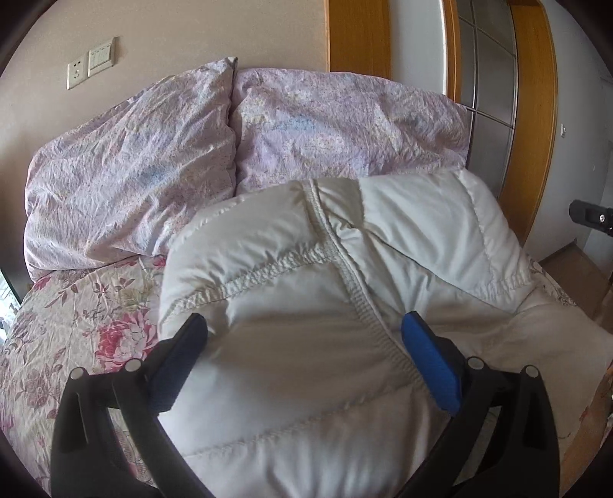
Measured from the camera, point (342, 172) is 37.2 cm away.
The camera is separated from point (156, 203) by 31.1 cm.
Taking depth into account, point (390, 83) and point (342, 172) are 24.2 cm apart.
